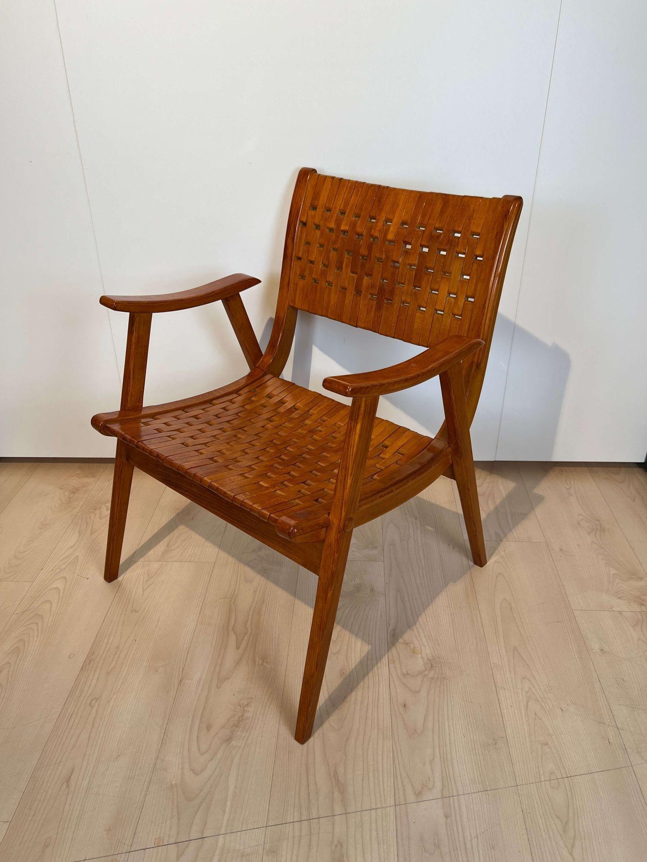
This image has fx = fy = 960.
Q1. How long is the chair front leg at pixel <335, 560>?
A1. Approximately 54 cm.

